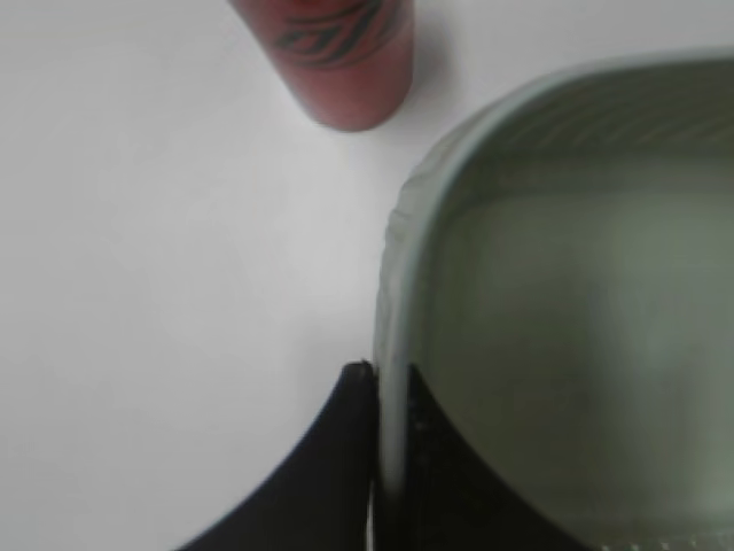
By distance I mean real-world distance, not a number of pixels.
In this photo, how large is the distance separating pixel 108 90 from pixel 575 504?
255 millimetres

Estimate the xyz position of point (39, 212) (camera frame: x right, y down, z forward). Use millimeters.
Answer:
(-151, -21, 260)

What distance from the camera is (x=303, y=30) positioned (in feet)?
0.516

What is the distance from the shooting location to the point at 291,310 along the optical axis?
0.251 metres

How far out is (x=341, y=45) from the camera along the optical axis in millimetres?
169

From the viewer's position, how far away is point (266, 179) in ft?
0.828

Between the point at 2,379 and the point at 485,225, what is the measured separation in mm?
229

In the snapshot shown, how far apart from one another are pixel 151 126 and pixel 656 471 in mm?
246

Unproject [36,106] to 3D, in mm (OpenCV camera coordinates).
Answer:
(-153, -70, 260)

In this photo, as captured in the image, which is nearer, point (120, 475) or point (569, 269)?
point (569, 269)

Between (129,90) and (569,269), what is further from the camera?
(129,90)

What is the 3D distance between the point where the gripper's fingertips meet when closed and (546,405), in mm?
90

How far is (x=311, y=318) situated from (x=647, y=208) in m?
0.140

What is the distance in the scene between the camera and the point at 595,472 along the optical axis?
192 millimetres

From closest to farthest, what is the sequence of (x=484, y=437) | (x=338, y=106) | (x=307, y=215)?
(x=484, y=437) → (x=338, y=106) → (x=307, y=215)

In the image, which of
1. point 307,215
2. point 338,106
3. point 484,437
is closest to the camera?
point 484,437

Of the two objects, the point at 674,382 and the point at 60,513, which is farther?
the point at 60,513

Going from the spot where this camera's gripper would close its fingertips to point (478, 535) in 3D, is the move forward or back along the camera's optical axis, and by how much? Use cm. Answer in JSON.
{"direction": "back", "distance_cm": 5.7}

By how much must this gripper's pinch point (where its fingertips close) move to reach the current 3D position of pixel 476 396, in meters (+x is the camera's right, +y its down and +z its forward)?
(0.032, 0.012, 0.063)

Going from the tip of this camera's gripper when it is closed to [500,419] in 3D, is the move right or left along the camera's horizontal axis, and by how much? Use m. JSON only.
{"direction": "right", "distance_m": 0.041}

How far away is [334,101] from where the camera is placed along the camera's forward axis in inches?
8.47

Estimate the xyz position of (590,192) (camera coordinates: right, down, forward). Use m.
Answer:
(0.074, -0.023, 0.190)

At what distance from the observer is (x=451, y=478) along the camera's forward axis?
0.077 m

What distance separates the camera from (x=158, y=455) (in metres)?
0.254

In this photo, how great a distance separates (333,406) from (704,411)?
16.1 centimetres

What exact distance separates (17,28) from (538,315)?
0.861ft

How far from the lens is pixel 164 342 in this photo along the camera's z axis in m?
0.255
